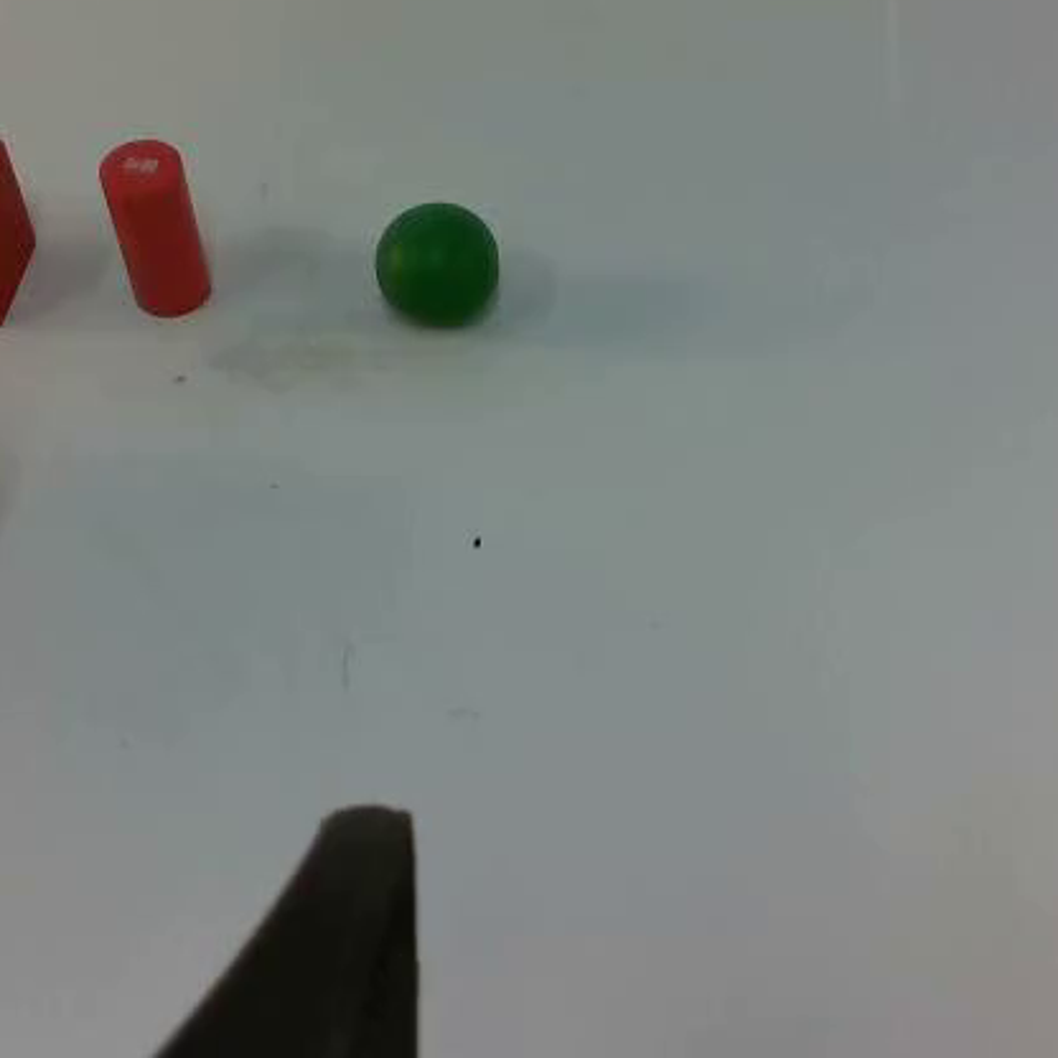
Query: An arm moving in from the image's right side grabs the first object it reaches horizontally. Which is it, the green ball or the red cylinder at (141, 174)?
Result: The green ball.
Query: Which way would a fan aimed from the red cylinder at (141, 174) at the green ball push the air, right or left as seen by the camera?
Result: Right.
